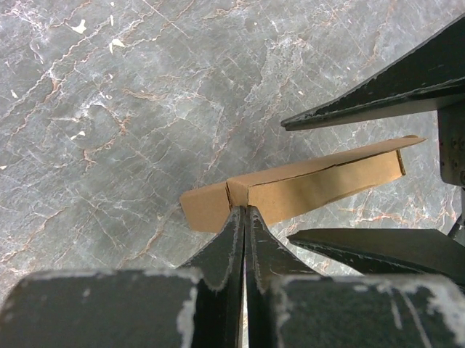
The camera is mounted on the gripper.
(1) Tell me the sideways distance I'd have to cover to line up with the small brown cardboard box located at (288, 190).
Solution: Right by 2.2 centimeters
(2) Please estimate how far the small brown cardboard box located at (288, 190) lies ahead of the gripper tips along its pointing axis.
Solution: About 1.8 centimeters
